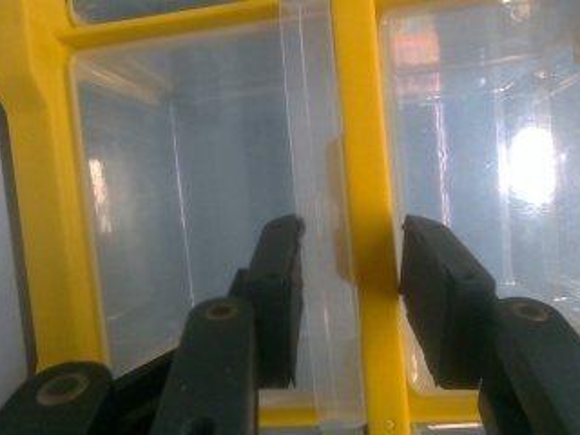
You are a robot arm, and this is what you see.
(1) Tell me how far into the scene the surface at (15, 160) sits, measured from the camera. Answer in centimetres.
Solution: 12.2 cm.
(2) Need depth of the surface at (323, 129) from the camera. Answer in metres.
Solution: 0.096 m.
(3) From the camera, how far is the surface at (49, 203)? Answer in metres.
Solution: 0.121 m.
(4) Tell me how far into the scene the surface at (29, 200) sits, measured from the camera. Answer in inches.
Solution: 4.8 in.
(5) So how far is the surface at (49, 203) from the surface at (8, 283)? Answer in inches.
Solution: 1.2 in.
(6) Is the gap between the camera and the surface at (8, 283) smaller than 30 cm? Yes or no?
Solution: Yes.
